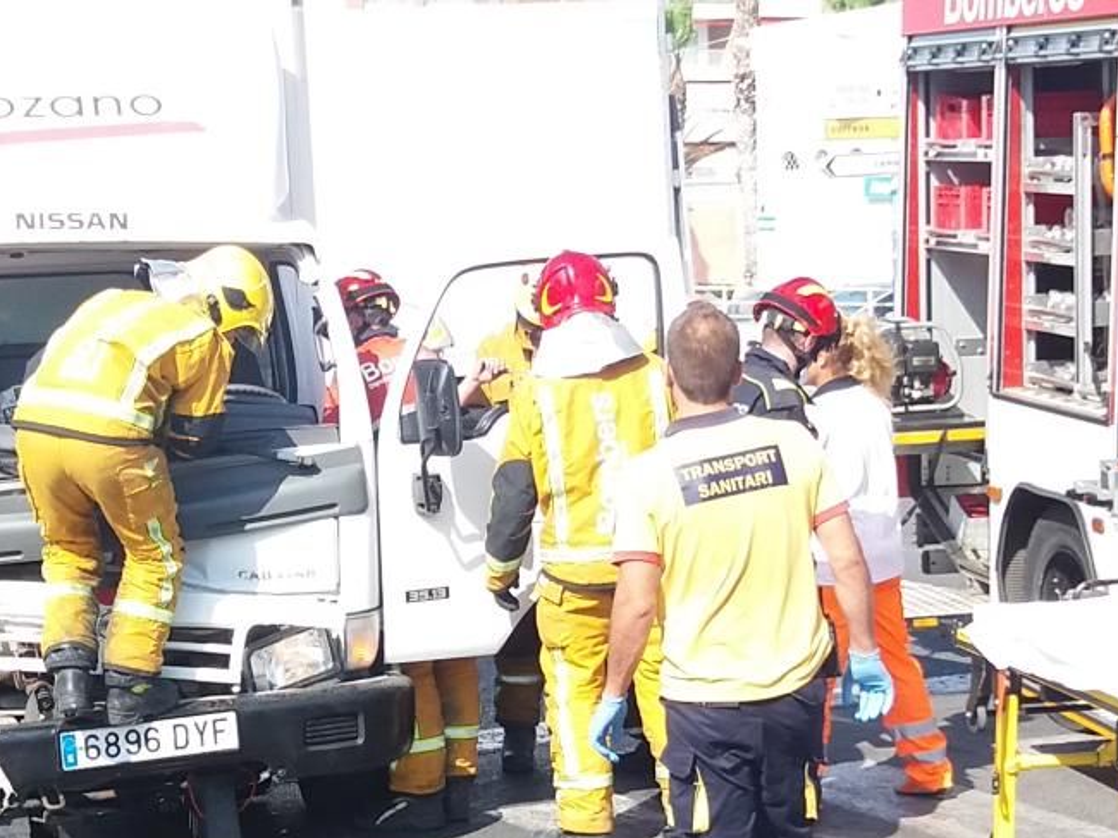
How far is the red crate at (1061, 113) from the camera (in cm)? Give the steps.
Edges: (1031, 107), (1099, 107)
Actual size ≈ 27.3 cm
Size in pixels = 1099 − 1031 = 68 px
Focal length ≈ 2210 px
Depth = focal length × actual size / size in pixels = 2210 × 27.3 / 68 = 887.2 cm
